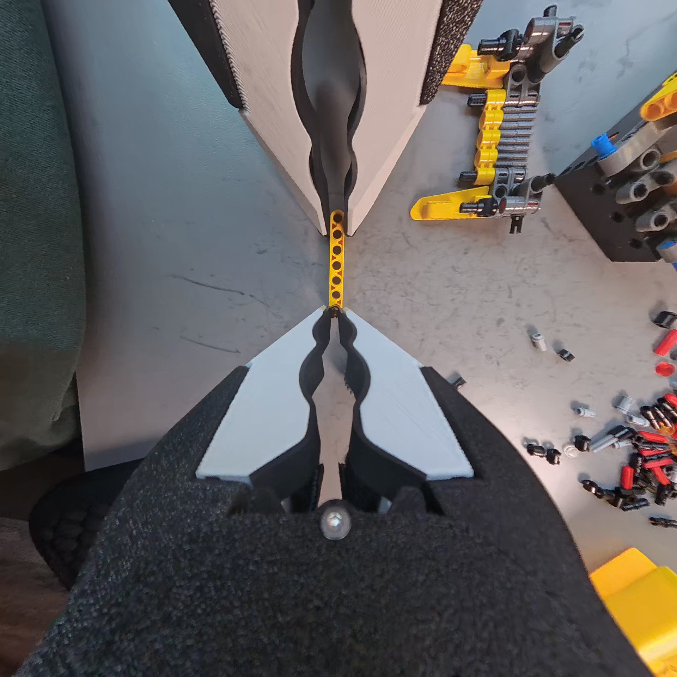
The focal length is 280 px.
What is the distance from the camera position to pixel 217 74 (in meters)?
0.09

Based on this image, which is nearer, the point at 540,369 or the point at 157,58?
the point at 157,58

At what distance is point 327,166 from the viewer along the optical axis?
148 mm

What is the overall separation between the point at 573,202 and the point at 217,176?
7.27 inches

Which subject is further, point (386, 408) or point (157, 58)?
point (157, 58)

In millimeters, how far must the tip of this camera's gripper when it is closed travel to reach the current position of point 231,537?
116

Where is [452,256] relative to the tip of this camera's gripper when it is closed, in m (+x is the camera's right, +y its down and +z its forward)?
(0.064, -0.031, 0.006)

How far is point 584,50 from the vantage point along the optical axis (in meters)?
0.13

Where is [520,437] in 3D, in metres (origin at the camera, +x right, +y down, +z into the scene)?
(0.120, 0.065, 0.187)

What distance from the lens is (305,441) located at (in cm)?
7.0

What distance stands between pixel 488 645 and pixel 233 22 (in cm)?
14.6

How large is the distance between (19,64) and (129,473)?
0.22m

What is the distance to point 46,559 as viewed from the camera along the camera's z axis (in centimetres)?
20.4

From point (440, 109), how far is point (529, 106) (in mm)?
40

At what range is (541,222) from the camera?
5.97 inches

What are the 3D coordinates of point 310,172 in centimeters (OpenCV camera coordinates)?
(-1.1, -6.8, 11.7)

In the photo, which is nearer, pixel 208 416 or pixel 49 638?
pixel 49 638

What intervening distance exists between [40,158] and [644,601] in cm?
40.2

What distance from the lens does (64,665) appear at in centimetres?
3.8

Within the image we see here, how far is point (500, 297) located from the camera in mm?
163

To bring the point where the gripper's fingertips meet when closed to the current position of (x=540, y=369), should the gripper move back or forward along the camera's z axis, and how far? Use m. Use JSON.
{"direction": "forward", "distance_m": 0.021}

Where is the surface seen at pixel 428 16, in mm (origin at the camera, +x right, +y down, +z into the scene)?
(25, -88, 77)

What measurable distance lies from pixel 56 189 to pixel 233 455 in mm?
161

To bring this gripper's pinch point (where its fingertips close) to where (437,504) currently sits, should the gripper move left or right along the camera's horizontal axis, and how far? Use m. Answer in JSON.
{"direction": "right", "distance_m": 0.021}

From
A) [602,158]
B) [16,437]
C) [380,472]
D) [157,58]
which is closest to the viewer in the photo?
[380,472]

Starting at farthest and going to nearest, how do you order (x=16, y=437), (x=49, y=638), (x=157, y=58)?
(x=16, y=437) > (x=157, y=58) > (x=49, y=638)

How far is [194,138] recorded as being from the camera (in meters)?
0.15
